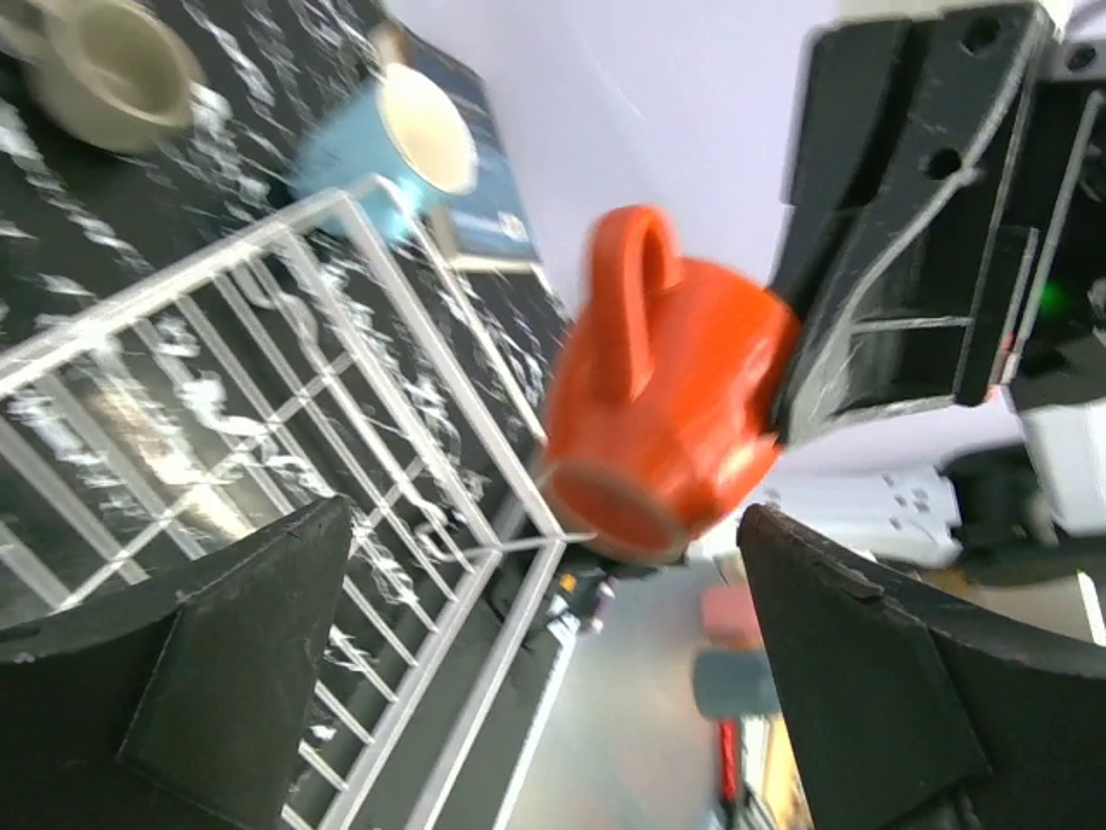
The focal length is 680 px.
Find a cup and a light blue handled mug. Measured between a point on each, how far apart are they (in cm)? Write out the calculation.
Cup: pixel (678, 350), depth ≈ 14.6 cm
Light blue handled mug: pixel (401, 130), depth ≈ 42.3 cm
Gap in the image plane ≈ 20.9 cm
Depth gap = 42.3 − 14.6 = 27.7 cm
Total distance = √(gap in the image plane² + depth gap²) = √(20.9² + 27.7²) = 34.7 cm
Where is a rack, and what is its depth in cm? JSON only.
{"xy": [140, 497], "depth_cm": 34.6}
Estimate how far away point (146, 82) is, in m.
0.377
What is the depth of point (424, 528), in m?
0.506
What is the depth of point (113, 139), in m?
0.352
